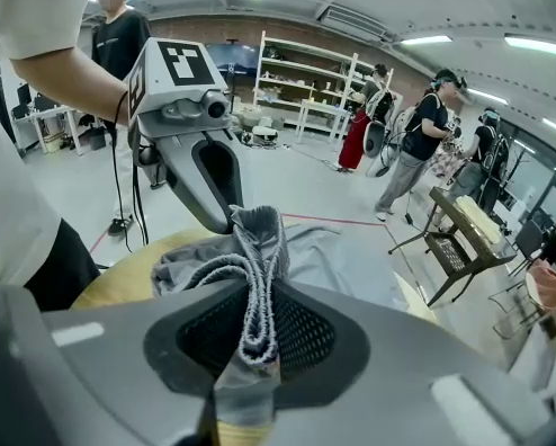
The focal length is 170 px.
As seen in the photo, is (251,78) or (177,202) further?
(251,78)

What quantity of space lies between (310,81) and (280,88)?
69.7cm

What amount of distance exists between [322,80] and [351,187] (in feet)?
9.514

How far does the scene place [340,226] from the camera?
1496 millimetres

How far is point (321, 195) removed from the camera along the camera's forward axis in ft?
5.892

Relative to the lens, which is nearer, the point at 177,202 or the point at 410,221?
the point at 177,202

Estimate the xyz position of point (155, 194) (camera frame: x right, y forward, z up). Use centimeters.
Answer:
(-110.4, 130.6, 23.4)

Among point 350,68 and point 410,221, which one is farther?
point 350,68

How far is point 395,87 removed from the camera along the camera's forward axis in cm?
307.1

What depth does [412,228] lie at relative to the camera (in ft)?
5.604

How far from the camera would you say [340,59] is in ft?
8.566

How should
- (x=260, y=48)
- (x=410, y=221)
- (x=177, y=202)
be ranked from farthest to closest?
(x=260, y=48) > (x=410, y=221) > (x=177, y=202)

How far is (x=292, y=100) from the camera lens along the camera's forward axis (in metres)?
3.307

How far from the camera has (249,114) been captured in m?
2.727

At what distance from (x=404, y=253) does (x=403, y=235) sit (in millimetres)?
281

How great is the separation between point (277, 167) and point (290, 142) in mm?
1118

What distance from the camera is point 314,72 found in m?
2.883

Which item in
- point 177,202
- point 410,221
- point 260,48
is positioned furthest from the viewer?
point 260,48

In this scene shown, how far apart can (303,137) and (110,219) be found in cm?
334.6

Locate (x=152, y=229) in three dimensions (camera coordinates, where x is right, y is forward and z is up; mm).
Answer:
(-912, 1068, -70)

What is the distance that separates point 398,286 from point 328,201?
5.105 ft

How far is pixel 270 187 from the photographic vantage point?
171.9cm

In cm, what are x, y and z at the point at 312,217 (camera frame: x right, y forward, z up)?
(30.5, 151.1, 4.2)
